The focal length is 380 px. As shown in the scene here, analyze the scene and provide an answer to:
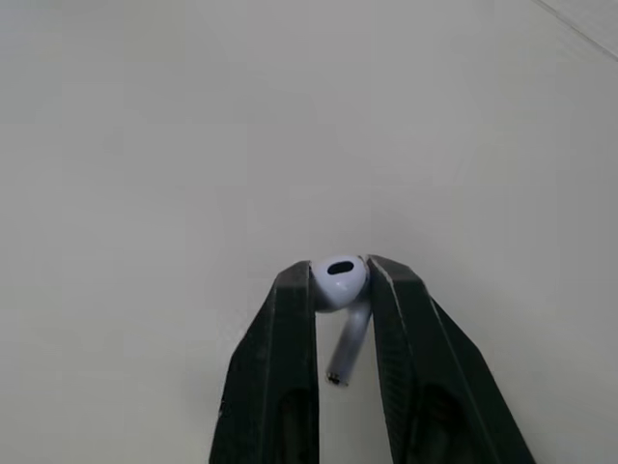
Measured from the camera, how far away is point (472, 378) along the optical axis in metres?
0.062

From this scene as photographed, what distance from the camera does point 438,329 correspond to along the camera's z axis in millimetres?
68

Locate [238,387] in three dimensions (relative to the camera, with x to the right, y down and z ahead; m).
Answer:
(-0.012, 0.026, 0.063)

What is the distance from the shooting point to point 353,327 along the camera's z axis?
0.096 meters

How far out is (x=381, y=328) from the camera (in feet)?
0.263

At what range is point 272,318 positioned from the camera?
7.2 cm

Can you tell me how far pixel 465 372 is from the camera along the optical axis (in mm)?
63

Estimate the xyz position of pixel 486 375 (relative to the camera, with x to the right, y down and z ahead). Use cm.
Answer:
(2.9, 2.4, 6.3)

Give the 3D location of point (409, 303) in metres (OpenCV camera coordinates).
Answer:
(0.019, 0.013, 0.073)

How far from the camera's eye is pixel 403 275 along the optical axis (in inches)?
3.22

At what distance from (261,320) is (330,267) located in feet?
0.084

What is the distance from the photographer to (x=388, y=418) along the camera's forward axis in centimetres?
7.4

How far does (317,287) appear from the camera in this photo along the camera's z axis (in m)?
0.089
